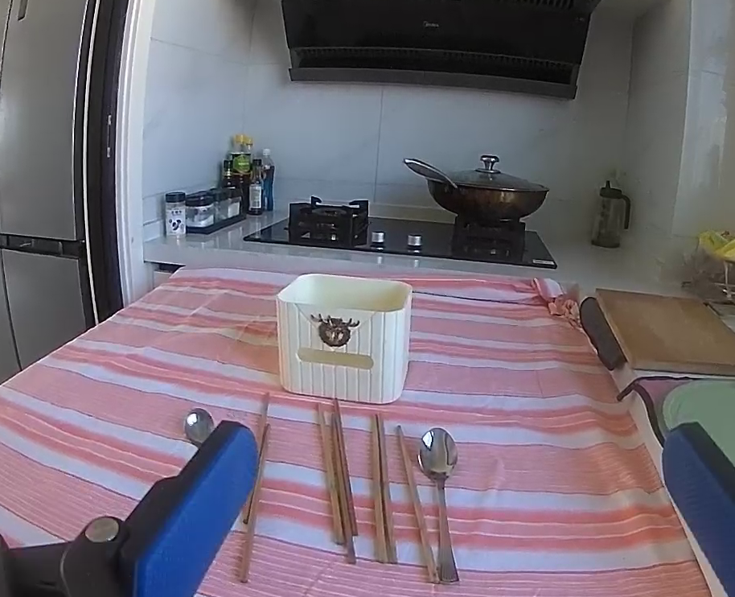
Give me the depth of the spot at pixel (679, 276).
The estimated depth of the spot at pixel (679, 276) from the camera is 3.2 ft.
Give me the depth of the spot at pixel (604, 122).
The estimated depth of the spot at pixel (604, 122) from the camera is 4.5 ft.
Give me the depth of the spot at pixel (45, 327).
The estimated depth of the spot at pixel (45, 327) from the camera is 4.2 ft.
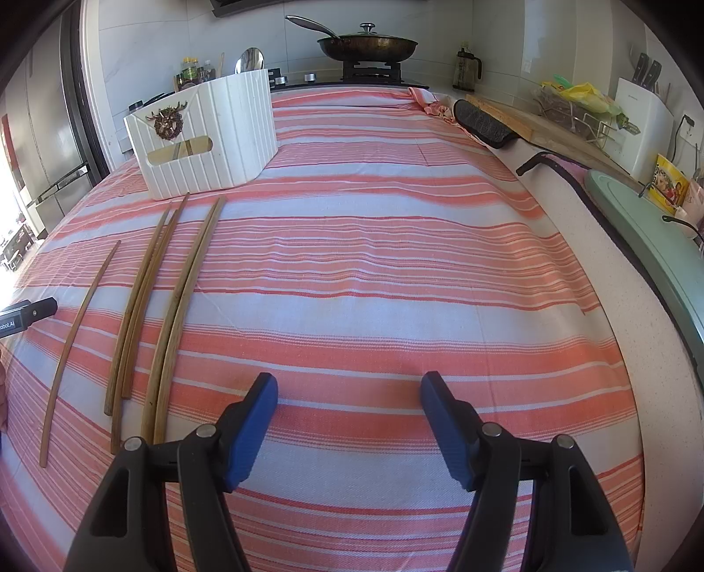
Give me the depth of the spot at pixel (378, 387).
The estimated depth of the spot at pixel (378, 387) from the camera is 0.4 ft.
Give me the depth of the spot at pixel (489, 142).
The estimated depth of the spot at pixel (489, 142) from the camera is 0.9 ft.
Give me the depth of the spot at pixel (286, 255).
The estimated depth of the spot at pixel (286, 255) from the camera is 0.6 ft.
